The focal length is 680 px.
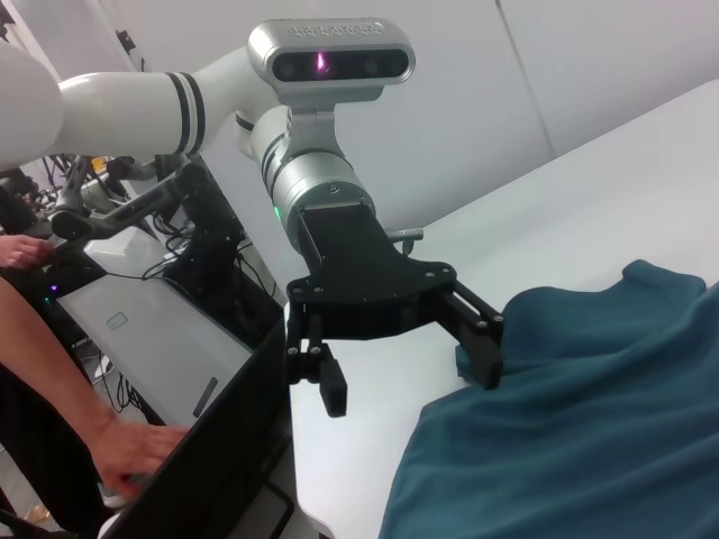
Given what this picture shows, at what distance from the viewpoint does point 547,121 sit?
859 millimetres

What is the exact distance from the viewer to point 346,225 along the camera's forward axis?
40.4cm

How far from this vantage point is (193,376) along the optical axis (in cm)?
187.4

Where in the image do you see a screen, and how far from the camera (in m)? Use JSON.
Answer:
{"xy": [156, 337], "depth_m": 1.830}

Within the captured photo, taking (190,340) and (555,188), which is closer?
(555,188)

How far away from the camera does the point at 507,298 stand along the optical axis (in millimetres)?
588

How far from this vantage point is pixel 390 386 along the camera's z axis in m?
0.548

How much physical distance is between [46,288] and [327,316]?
161.9 cm

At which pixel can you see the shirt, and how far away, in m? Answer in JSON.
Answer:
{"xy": [585, 427], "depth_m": 0.378}

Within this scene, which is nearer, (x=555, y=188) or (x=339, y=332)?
(x=339, y=332)

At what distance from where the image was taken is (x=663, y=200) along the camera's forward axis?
0.606 m

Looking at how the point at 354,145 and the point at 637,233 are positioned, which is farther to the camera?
the point at 354,145

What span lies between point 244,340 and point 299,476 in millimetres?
1475

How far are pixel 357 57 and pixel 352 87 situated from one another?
0.020 m

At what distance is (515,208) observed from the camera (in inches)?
29.38

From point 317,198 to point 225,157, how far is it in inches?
16.03

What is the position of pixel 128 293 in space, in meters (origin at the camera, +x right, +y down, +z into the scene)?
(-0.624, 0.058, 1.801)

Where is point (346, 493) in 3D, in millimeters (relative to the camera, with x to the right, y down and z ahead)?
(-13, 149, 459)

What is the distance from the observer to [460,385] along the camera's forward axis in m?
0.505
